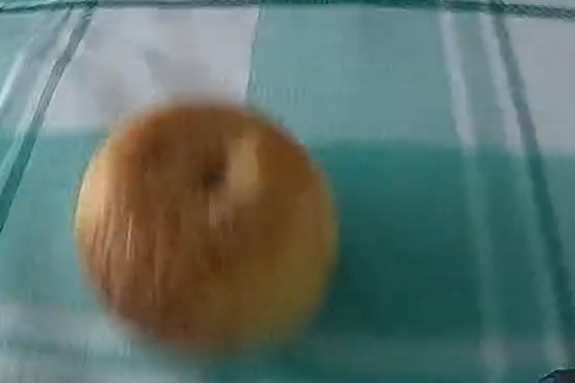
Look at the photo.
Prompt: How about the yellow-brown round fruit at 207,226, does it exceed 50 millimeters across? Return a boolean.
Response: true

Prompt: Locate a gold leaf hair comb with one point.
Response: This image doesn't seem to have a gold leaf hair comb in it.

